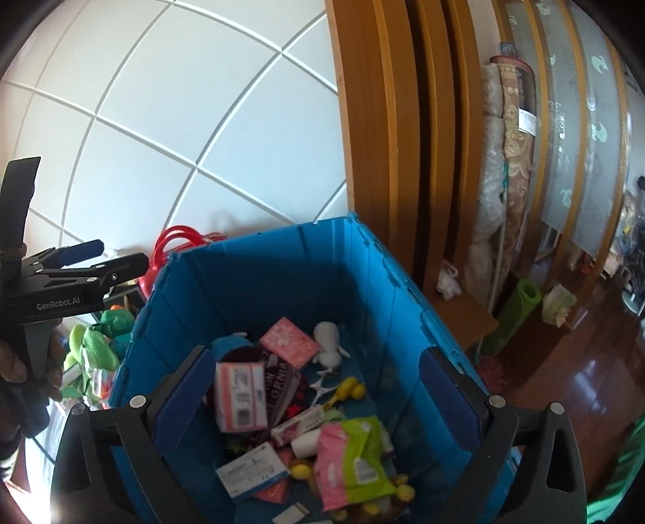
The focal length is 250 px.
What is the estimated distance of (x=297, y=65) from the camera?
0.52m

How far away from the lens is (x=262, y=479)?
29.8 cm

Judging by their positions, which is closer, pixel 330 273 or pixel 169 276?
pixel 169 276

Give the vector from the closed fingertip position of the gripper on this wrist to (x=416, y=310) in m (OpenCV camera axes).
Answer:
(0.115, 0.005, 0.146)

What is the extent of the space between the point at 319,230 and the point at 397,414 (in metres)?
0.39

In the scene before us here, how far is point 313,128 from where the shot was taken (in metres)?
0.65

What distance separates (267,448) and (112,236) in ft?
2.63

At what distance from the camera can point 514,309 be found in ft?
2.92

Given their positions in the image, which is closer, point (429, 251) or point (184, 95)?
point (184, 95)

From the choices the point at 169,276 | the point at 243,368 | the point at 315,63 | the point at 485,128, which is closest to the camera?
the point at 243,368

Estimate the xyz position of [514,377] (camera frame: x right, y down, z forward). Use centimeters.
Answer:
(114.2, 58.9, 100.9)

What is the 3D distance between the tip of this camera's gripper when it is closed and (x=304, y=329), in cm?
51.2

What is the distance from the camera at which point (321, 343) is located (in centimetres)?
56.8

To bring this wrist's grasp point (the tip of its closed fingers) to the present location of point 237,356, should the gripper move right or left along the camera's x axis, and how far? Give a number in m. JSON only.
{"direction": "left", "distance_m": 0.155}

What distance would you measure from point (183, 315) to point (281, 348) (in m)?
0.23

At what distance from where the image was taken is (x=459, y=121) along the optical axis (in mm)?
603

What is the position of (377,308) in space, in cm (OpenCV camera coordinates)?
(9.9, 5.4, 39.9)

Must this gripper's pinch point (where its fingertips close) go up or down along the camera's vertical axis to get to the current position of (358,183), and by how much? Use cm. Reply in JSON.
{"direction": "up", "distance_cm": 29.7}

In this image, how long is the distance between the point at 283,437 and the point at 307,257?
14.40 inches

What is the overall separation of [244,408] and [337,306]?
348 mm

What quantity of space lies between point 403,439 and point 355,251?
0.36 m

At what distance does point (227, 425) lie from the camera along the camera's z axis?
317 millimetres

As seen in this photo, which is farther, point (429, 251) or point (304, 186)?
point (429, 251)

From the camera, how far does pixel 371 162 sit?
638 millimetres

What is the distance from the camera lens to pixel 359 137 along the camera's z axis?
589 mm

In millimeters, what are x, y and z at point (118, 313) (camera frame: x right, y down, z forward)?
(-576, 111, 544)

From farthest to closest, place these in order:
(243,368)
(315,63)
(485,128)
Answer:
(485,128) → (315,63) → (243,368)
